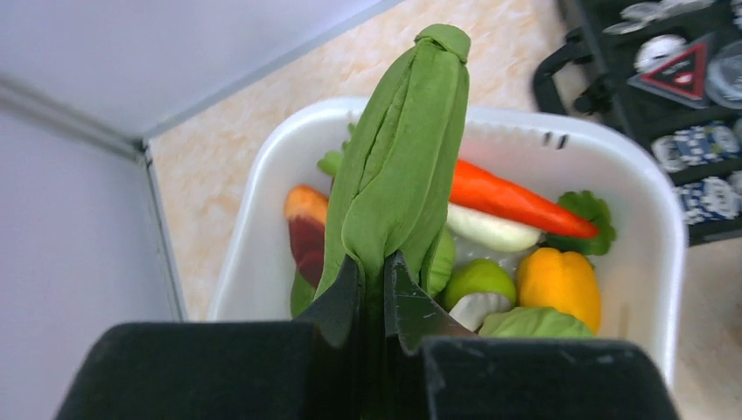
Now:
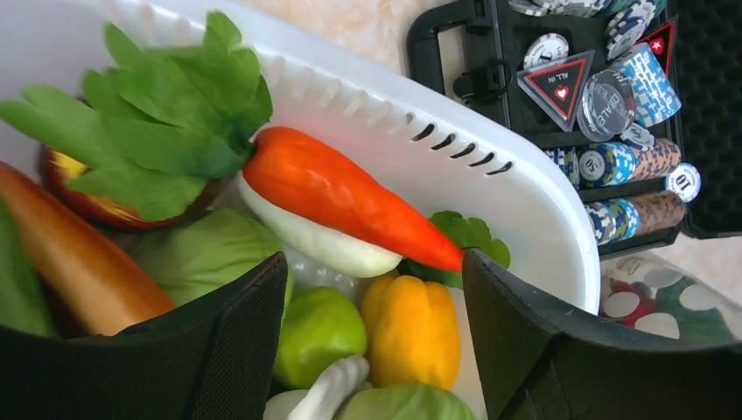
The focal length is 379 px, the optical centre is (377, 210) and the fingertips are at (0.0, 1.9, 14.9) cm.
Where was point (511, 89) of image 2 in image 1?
[622, 92]
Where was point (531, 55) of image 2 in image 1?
[641, 60]
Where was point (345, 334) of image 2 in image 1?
[492, 282]
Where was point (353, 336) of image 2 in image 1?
[500, 284]
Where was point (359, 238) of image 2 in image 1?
[492, 214]
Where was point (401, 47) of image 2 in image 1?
[529, 93]
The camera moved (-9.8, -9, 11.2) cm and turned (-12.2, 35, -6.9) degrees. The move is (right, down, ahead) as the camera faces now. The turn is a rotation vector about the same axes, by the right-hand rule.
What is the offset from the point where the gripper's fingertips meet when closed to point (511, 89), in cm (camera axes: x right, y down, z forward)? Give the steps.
Match in image 1: (622, 92)
Lens distortion: small
Without the rotation = (622, 92) rotated by (12.2, -35, 6.9) degrees = (385, 40)
Parallax in x = 385 - 511 = -126 px
Pixels from centre = 385 - 377 = 8 px
Depth = (focal length * move right - pixels from centre * move ahead) / parallax = (379 * (-9.8) - 8 * 11.2) / (-126) = (-3714.2 - 89.6) / (-126) = -3803.8 / (-126) = 30.2 cm
Right of the camera = (x - centre x) * depth / focal length = (511 - 377) * 30.2 / 379 = 10.7 cm
Down from the camera = (y - centre y) * depth / focal length = (89 - 210) * 30.2 / 379 = -9.6 cm
From the fingertips = (right, down, depth) - fingertips = (10.7, -9.6, 30.2) - (0.0, 1.9, 14.9) = (10.7, -11.5, 15.3) cm
Between the fingers? no
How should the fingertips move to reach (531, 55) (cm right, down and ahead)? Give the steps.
Match in image 1: (641, 60)
Lens distortion: small
Without the rotation = (641, 60) rotated by (12.2, -35, 6.9) degrees = (404, 16)
Parallax in x = 404 - 531 = -127 px
Pixels from centre = 404 - 377 = 27 px
Depth = (focal length * move right - pixels from centre * move ahead) / parallax = (379 * (-9.8) - 27 * 11.2) / (-127) = (-3714.2 - 302.4) / (-127) = -4016.6 / (-127) = 31.6 cm
Right of the camera: about 13.0 cm
Down from the camera: about -13.0 cm
From the fingertips = (right, down, depth) - fingertips = (13.0, -13.0, 31.6) - (0.0, 1.9, 14.9) = (13.0, -14.9, 16.7) cm
Between the fingers? no
